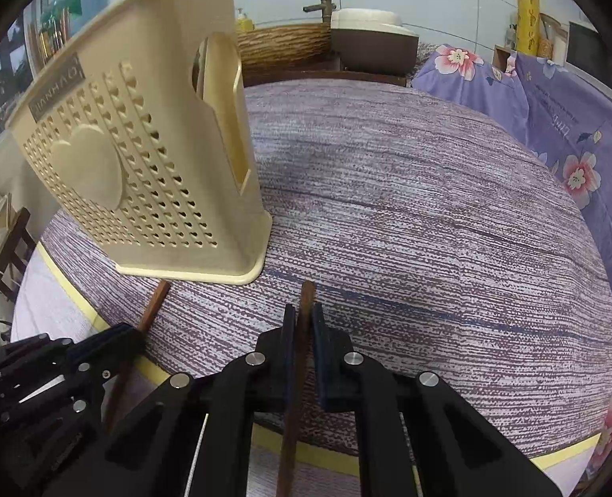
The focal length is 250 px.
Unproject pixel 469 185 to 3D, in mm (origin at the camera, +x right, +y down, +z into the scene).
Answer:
(157, -60, 191)

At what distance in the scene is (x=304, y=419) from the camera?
3.85 inches

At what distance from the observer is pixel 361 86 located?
0.39m

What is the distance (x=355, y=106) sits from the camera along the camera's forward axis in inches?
12.34

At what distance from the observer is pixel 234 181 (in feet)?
0.35

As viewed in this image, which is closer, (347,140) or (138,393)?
(138,393)

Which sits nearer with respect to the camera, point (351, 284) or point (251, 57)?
point (351, 284)

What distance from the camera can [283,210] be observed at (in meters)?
0.19

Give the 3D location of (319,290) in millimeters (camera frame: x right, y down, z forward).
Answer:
(8, 25, 142)

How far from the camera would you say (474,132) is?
0.26m

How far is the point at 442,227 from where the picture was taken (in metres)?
0.16

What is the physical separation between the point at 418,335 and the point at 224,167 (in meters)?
0.13

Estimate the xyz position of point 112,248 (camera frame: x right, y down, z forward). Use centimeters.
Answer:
(-14.0, 0.0, 13.7)

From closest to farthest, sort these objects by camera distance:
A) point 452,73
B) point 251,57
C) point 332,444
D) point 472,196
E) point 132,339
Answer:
point 332,444 < point 132,339 < point 472,196 < point 452,73 < point 251,57

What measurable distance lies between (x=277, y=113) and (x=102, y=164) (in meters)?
0.29

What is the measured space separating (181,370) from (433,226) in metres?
0.19

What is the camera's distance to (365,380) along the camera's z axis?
0.07 m

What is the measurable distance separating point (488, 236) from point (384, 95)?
320 mm

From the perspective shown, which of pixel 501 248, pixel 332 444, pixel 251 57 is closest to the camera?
pixel 332 444

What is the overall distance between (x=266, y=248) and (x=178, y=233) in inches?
2.41

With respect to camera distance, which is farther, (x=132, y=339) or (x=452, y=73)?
(x=452, y=73)

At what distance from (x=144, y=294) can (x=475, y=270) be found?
23.3cm

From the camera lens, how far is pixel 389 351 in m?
0.12
